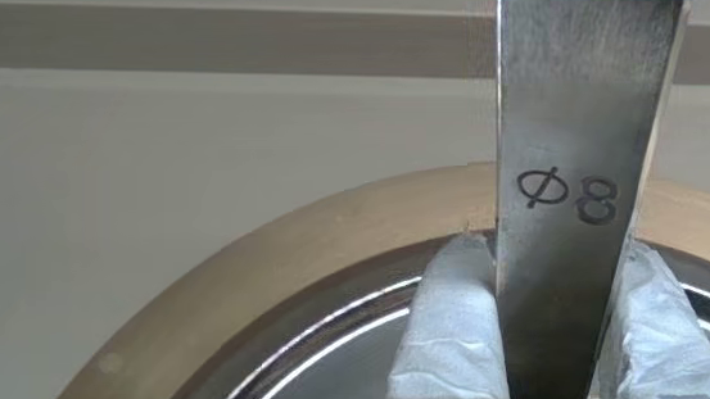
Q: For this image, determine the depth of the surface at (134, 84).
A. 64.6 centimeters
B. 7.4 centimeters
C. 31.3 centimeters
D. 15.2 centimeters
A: C
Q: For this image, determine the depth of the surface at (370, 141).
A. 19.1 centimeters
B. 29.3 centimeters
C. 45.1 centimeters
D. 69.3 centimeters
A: B
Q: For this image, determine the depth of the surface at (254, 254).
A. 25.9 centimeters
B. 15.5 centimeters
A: A
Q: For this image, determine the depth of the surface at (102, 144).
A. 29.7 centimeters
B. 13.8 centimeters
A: A
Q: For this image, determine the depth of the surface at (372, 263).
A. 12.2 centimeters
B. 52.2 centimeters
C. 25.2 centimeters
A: C
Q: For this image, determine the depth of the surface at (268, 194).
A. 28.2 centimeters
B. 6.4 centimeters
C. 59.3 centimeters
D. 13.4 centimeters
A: A
